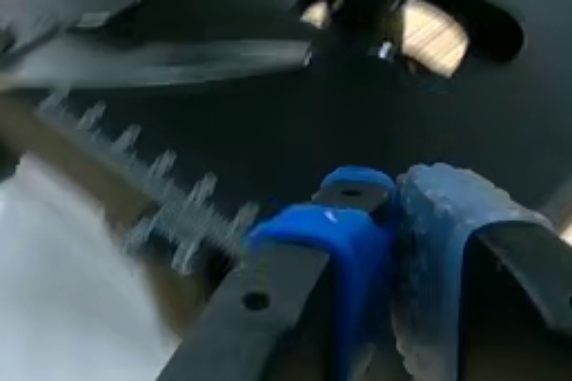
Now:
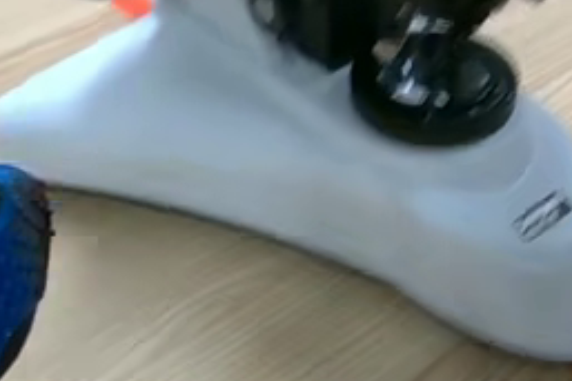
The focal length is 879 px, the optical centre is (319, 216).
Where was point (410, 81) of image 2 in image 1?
hidden
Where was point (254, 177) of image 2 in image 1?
out of view
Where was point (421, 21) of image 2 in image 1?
hidden
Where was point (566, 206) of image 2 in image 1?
out of view
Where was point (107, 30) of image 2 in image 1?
out of view
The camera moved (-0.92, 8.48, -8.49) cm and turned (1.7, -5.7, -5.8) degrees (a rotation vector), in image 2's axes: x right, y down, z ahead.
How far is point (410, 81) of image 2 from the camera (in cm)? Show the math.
Match in image 1: hidden, so can't triangulate
Depth ≈ 32.2 cm
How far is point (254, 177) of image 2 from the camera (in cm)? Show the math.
Match in image 1: out of view, so can't triangulate
Depth ≈ 35.6 cm
